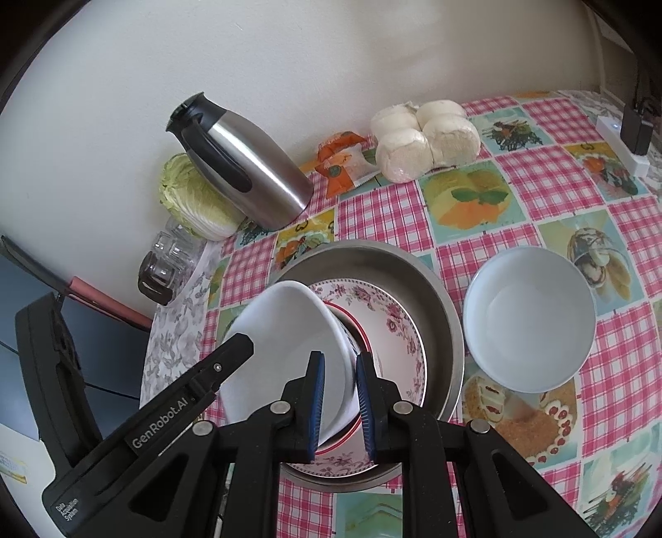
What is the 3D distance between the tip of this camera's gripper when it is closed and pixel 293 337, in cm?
5.1

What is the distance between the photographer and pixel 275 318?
0.563 feet

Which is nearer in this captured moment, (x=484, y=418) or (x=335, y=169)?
(x=484, y=418)

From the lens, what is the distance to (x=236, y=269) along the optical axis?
446 mm

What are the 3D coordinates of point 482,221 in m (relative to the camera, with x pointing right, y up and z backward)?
(0.166, 0.079, -0.246)

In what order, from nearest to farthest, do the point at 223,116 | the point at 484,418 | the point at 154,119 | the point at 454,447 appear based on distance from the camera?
the point at 454,447 < the point at 484,418 < the point at 223,116 < the point at 154,119

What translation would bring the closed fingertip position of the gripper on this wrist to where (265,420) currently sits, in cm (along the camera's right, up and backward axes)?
(-2.3, -0.3, 6.0)

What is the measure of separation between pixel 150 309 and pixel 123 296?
0.20 metres

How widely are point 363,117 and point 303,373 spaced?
1.598ft

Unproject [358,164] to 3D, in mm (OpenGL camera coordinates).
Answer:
(33, 189, -342)

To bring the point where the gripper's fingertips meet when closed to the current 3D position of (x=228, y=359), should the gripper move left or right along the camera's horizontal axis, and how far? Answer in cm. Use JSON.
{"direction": "left", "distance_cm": 6.7}

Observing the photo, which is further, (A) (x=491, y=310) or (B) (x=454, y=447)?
(A) (x=491, y=310)

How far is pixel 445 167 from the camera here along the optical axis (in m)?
0.30

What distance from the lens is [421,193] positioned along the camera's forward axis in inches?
11.84

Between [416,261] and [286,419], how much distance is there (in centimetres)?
17.0

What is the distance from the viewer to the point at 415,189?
308 millimetres

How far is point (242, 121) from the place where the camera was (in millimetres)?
302

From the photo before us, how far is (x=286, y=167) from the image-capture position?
14.85 inches

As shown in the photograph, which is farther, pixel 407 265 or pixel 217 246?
pixel 217 246

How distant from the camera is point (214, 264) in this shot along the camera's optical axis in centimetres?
51.4

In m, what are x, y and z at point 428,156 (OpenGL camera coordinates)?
(0.119, 0.175, -0.279)

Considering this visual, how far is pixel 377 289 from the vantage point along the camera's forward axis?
214 mm

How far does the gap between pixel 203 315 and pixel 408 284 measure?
40.6cm

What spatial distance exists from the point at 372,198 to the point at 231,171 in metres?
0.20

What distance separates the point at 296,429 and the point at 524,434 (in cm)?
20.7

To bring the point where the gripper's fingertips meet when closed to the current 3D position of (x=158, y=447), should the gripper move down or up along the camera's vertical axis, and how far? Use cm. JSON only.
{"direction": "down", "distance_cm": 2.7}

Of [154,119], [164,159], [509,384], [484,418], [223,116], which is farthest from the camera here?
[164,159]
